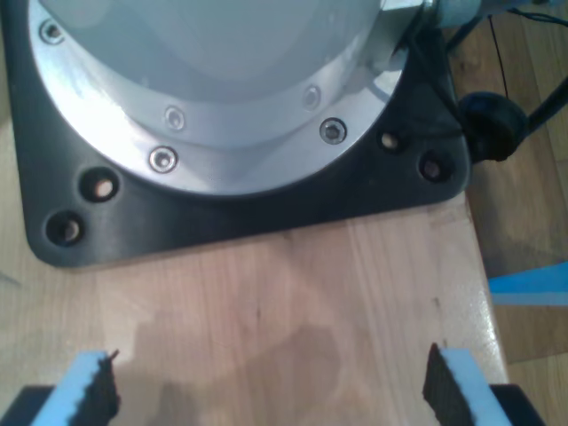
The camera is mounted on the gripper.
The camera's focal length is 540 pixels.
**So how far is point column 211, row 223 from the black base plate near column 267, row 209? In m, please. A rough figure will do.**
0.02 m

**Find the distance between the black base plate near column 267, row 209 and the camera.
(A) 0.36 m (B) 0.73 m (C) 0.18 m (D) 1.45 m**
(C)

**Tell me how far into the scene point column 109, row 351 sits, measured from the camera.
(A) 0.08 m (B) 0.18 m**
(B)

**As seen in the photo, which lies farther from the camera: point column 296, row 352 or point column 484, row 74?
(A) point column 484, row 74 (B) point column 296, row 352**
(A)

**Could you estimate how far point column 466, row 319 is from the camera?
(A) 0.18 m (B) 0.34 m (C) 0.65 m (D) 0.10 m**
(A)

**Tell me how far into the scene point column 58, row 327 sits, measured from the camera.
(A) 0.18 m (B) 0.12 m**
(A)

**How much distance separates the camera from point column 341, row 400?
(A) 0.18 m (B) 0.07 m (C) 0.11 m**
(A)

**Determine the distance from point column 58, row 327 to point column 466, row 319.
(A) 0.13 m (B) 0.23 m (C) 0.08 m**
(A)

